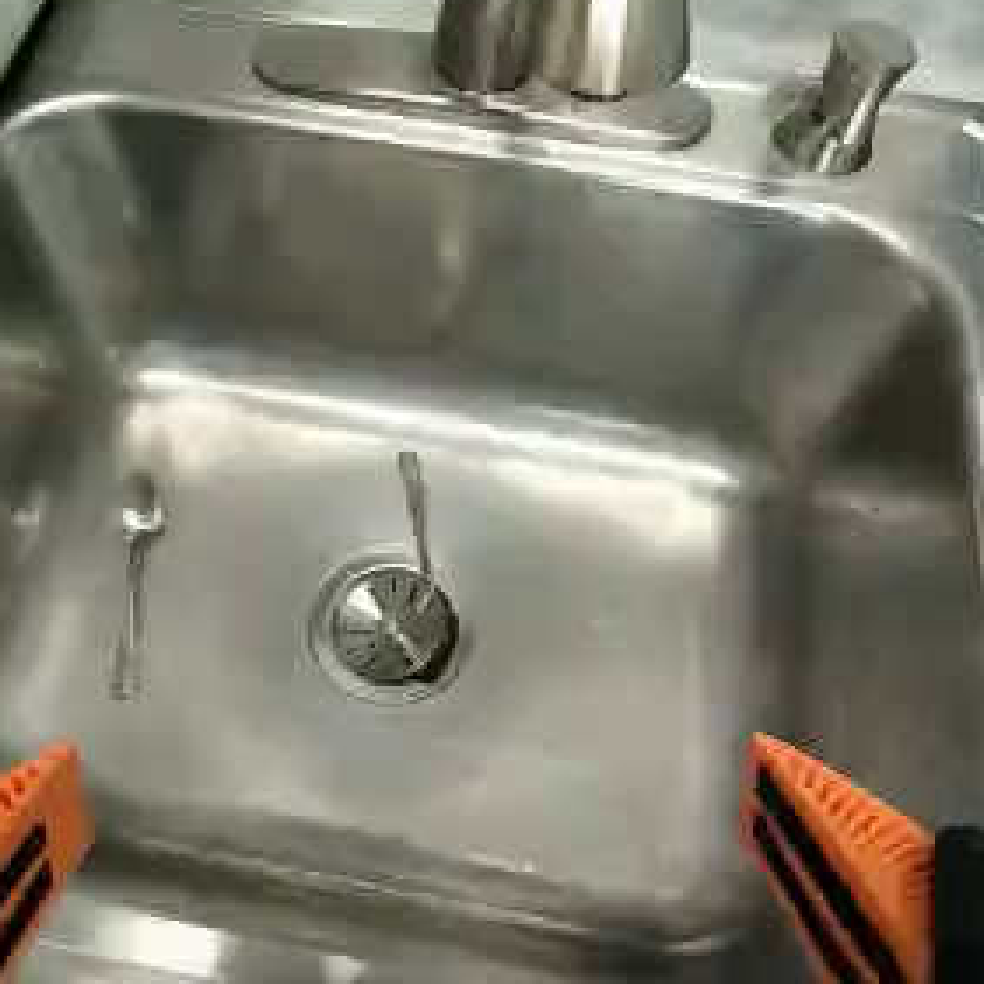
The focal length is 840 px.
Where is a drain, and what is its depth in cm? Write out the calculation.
Position in the image: (386, 625)
Edges: (331, 578), (440, 687)
Size in the image = √((440 − 331)² + (687 − 578)²) = 154 px
Real size ≈ 10.9 cm
Depth = focal length × real size ÷ size in the image = 840 × 10.9 ÷ 154 = 59.5 cm
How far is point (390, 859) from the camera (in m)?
0.517
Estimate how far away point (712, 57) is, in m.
0.495
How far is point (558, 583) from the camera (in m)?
0.596
